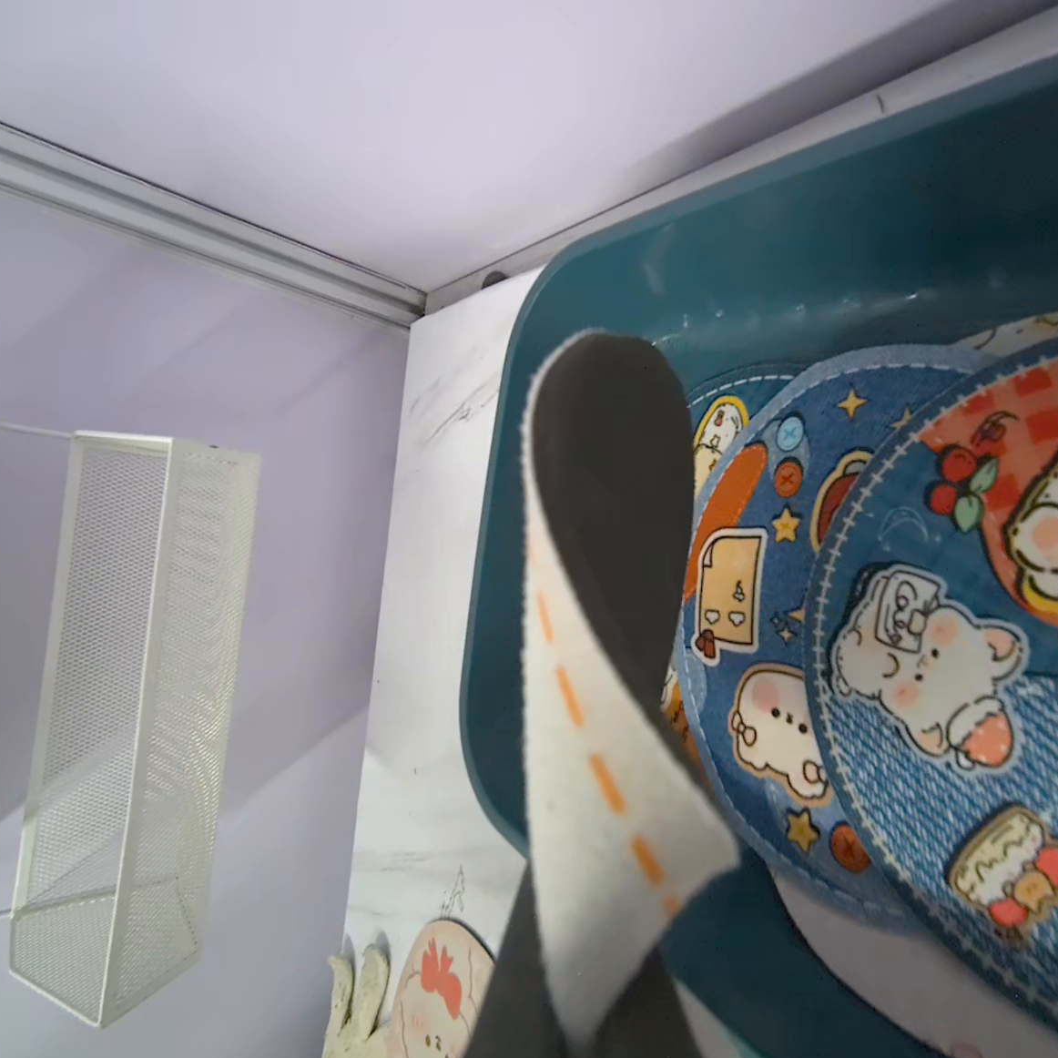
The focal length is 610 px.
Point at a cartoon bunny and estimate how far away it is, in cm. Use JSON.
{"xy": [920, 657], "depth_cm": 18.7}
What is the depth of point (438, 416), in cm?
51.3
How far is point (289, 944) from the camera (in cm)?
57.7
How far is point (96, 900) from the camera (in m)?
0.438
